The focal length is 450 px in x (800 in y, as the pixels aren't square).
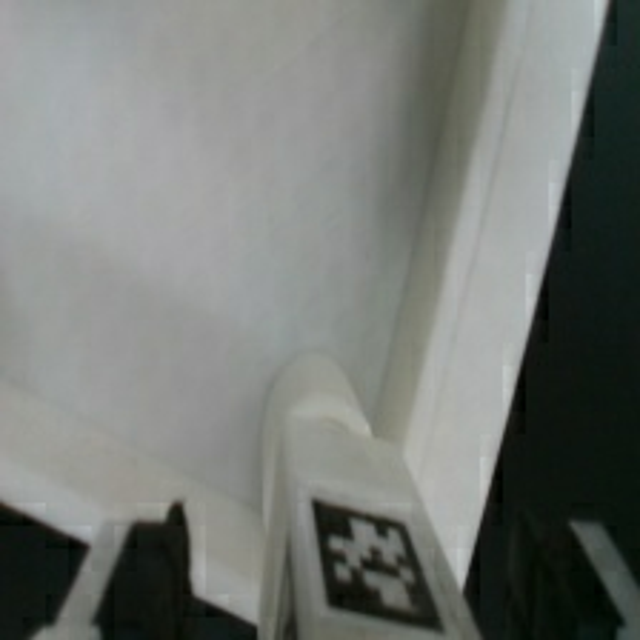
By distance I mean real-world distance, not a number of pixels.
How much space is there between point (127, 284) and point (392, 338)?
0.274 ft

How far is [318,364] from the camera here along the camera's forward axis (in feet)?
0.460

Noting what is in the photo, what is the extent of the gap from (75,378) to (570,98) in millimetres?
148

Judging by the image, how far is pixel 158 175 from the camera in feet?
0.438

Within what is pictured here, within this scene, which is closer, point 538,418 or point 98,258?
point 98,258

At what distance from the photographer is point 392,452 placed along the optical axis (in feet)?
0.362

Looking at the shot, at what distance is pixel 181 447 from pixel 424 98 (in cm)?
9.9

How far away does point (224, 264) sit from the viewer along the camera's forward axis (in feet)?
0.457

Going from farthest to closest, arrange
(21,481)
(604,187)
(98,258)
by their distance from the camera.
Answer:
1. (604,187)
2. (98,258)
3. (21,481)

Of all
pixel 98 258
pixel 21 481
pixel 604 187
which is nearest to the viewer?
pixel 21 481

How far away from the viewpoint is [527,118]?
0.121m

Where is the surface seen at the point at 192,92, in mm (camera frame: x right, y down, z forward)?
(-38, -37, 132)

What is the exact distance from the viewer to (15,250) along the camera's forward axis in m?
0.130

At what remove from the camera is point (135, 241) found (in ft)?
0.441

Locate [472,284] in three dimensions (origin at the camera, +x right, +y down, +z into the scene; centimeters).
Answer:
(4.1, -0.5, 12.4)

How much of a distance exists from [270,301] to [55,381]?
0.213 feet

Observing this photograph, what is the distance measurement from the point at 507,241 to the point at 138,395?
0.366 ft

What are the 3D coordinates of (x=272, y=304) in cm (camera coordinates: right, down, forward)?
(-1.6, -0.2, 14.3)

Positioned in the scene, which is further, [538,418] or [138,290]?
[538,418]

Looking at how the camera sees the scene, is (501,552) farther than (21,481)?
Yes

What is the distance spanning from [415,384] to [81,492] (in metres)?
0.089

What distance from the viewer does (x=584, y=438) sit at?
0.551ft

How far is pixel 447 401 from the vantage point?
0.127 m
